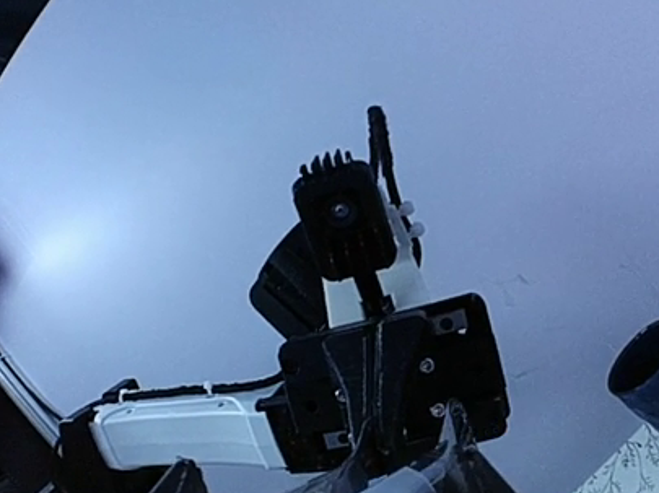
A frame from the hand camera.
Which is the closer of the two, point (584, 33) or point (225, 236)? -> point (584, 33)
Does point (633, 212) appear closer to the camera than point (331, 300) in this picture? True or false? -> False
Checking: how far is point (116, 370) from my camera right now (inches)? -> 27.8
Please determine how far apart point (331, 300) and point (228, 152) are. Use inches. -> 16.7
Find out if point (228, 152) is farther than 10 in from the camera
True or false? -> True
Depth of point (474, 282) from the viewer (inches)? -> 23.7
